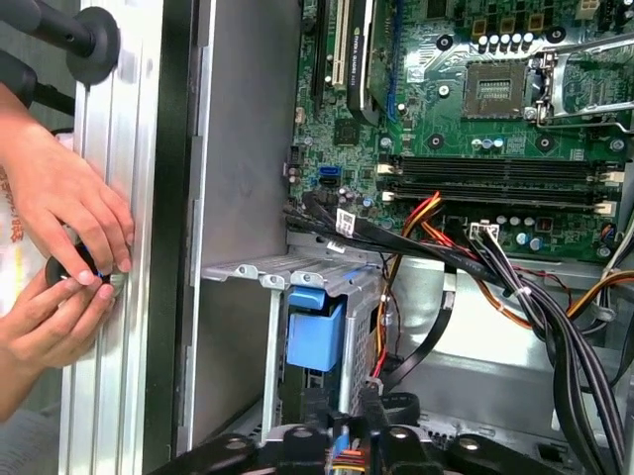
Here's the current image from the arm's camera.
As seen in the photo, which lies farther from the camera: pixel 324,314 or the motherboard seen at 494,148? The motherboard seen at 494,148.
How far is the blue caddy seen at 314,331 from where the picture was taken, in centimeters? ~19.2 cm.
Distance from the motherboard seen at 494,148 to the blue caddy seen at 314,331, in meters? ~0.197 m.
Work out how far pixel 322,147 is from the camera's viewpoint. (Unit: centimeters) ~33.1 cm.
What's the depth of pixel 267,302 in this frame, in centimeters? ~33.8 cm.
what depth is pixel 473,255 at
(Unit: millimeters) ~247 mm.
